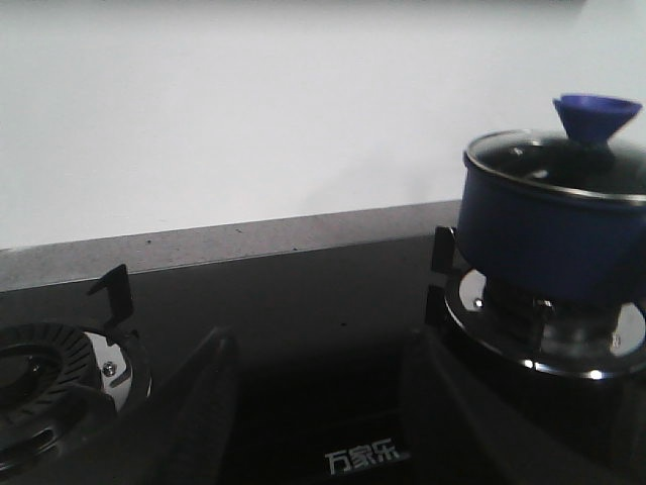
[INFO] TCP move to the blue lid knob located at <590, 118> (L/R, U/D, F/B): right: 19 cm / up: 2 cm / forward: 26 cm
